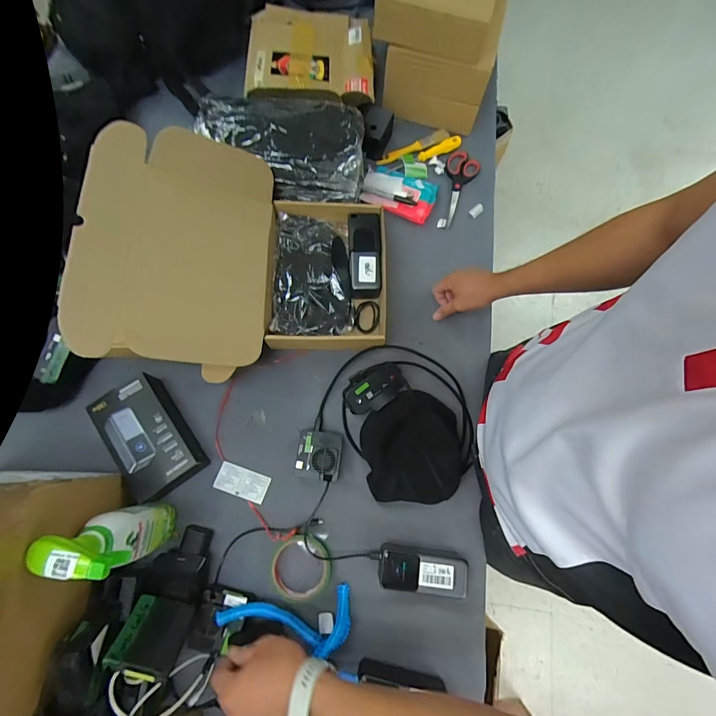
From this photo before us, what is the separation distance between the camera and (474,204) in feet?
2.51

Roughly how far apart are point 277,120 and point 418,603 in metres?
0.83

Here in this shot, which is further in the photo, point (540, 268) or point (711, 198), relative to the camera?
point (540, 268)

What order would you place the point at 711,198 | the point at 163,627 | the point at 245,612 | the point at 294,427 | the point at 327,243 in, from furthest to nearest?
the point at 327,243 > the point at 294,427 > the point at 245,612 > the point at 163,627 > the point at 711,198

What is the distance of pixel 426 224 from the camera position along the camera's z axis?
742 millimetres

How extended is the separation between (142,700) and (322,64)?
1117 millimetres

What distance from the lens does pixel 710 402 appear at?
18.9cm

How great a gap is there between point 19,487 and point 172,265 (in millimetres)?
345

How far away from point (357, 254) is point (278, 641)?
0.57 meters

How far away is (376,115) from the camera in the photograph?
29.17 inches

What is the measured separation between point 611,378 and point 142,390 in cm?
62.1

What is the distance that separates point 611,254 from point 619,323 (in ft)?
0.82

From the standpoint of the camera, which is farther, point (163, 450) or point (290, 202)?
point (290, 202)

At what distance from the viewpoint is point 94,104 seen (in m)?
0.77

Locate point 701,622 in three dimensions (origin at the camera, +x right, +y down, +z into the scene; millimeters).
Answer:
(163, 126, 173)

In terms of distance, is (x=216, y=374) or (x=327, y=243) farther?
(x=327, y=243)

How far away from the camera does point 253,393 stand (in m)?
0.65

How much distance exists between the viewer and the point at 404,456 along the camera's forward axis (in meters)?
0.60

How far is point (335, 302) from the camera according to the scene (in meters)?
0.68

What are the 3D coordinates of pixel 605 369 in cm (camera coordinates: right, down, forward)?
(18.3, 0.9, 27.0)

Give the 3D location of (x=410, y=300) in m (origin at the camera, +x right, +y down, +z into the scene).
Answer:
(0.100, -0.110, 0.701)

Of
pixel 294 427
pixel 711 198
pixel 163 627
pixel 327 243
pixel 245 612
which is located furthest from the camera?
pixel 327 243

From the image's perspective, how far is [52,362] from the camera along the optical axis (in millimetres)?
595
